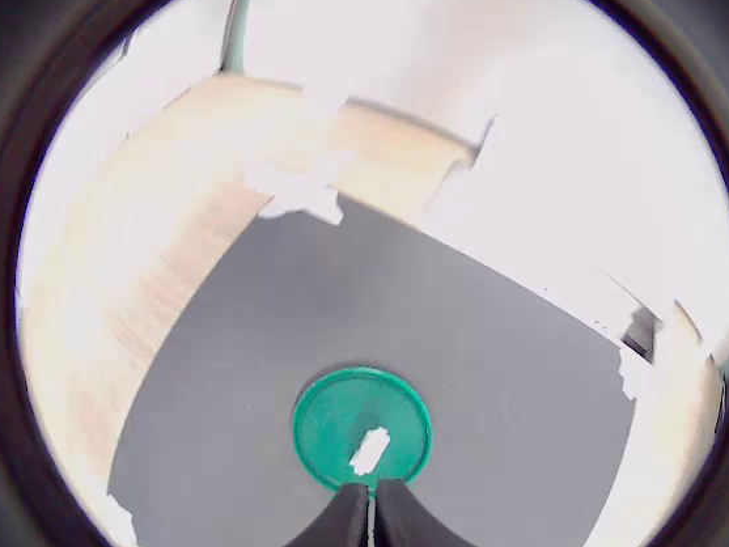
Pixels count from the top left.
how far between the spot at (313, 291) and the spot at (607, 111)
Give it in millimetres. Approx. 307 millimetres.
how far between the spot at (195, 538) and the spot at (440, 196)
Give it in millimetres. Approx. 357 millimetres.
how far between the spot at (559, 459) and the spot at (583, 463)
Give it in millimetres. Approx. 30 millimetres.
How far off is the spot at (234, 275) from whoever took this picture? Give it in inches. Approx. 10.1 inches.
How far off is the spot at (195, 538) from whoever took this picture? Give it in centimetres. Approx. 14.4 centimetres.
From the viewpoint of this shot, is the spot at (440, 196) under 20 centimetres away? No.
